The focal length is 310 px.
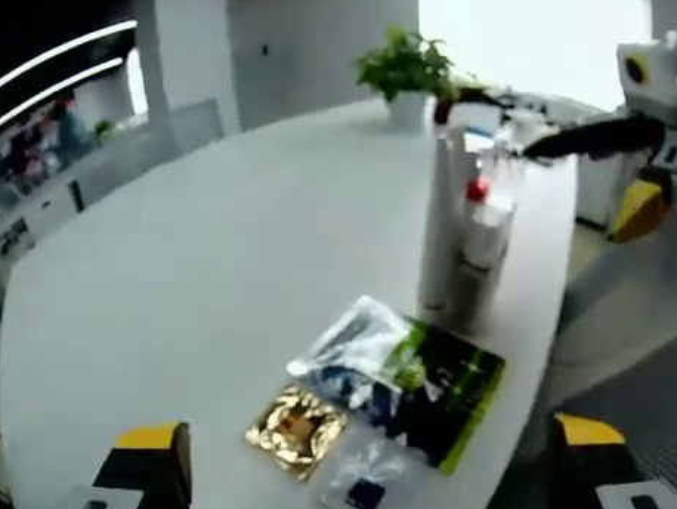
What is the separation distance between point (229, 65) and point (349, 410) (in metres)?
3.00

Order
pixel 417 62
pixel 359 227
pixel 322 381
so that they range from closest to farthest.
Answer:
pixel 322 381
pixel 359 227
pixel 417 62

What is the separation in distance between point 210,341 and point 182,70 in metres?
2.65

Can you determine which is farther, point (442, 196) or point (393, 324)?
point (393, 324)

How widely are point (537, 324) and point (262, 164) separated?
69.4 centimetres

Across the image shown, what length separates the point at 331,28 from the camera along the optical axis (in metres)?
2.21

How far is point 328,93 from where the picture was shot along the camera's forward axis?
260.5cm

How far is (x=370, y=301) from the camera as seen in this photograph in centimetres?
32.2

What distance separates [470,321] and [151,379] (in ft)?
1.03

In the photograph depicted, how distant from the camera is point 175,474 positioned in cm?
6.3

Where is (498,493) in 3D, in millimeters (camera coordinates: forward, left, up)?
(154, -114, -168)

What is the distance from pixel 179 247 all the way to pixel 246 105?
3.18 m

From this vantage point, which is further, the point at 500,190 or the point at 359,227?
the point at 500,190

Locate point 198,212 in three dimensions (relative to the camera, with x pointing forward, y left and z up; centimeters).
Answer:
(56.1, 26.9, 8.6)

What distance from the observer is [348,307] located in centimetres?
31.8

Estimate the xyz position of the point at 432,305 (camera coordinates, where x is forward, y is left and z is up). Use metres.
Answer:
(0.262, -0.081, -0.043)

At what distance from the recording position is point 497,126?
64.9cm

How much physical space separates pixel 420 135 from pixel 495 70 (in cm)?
149.2

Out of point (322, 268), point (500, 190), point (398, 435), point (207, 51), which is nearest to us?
point (398, 435)

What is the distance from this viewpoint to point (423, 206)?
49.4 centimetres

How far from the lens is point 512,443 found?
177 millimetres

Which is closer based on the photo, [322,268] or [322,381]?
[322,381]

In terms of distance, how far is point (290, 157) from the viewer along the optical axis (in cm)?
78.4
